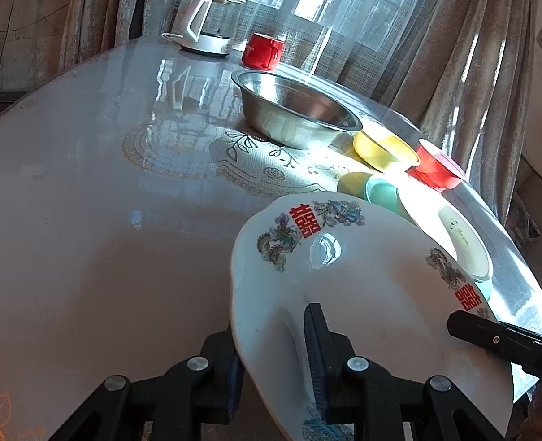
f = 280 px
depth from camera for the surface at (336, 117)
Use a full sentence.

The distance from the camera to the surface at (336, 117) is 36.4 cm.

whats closer to the camera the surface at (314, 147) or the surface at (259, 396)
Use a full sentence.

Measured from the camera, the closer of the surface at (314, 147) and the surface at (259, 396) is the surface at (259, 396).

When you look at this picture and think about how far things are from the camera, which would you say is nearer, the surface at (234, 431) or the surface at (169, 36)? Use a full sentence.

Comparing how far the surface at (234, 431) and the surface at (169, 36) are from the camera, the nearer is the surface at (234, 431).

what is distance between the surface at (259, 396) and the surface at (296, 148)
Use a full sentence.

The 3D distance between the surface at (259, 396) and the surface at (296, 148) comes to 26.8 cm.

Compute the depth of the surface at (475, 166) in camera coordinates. Use a full sentence.

The surface at (475, 166) has a depth from the camera of 104.6 cm.

How far away from the viewer does the surface at (296, 148) sit? Use a full sentence.

As far as I can tell, the surface at (296, 148) is 31.9 cm from the camera.

